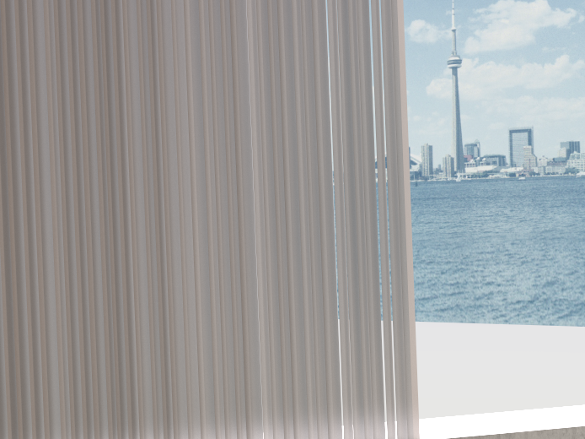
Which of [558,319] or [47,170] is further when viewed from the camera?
[558,319]

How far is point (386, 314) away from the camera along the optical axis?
194 cm

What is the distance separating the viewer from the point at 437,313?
104 ft

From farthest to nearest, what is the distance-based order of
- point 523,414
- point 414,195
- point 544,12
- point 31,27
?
point 414,195 → point 544,12 → point 523,414 → point 31,27

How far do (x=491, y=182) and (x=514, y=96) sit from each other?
11.9 ft

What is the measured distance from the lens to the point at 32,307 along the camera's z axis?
6.08 ft

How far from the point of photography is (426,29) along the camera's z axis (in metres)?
31.2

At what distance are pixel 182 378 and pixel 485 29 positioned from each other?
30543 millimetres

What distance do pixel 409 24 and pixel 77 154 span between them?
31.2 meters

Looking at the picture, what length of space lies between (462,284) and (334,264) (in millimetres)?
30123

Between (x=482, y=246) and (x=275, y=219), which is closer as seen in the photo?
(x=275, y=219)

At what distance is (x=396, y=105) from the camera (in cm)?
193

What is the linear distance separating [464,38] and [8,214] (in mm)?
30667

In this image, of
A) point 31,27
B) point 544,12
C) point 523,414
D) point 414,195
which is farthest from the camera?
point 414,195

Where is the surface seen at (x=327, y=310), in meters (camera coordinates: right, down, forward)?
(0.09, 0.23, 1.92)

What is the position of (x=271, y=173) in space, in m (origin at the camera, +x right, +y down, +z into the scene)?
(-0.05, -0.12, 1.92)

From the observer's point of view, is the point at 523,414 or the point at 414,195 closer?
the point at 523,414

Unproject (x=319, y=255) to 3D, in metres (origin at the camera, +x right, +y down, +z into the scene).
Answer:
(0.07, 0.09, 1.95)

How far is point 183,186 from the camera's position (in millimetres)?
1879

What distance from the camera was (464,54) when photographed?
3056 centimetres

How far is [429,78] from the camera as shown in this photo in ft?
103

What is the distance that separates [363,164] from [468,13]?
30.5 m

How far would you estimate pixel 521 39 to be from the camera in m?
29.6
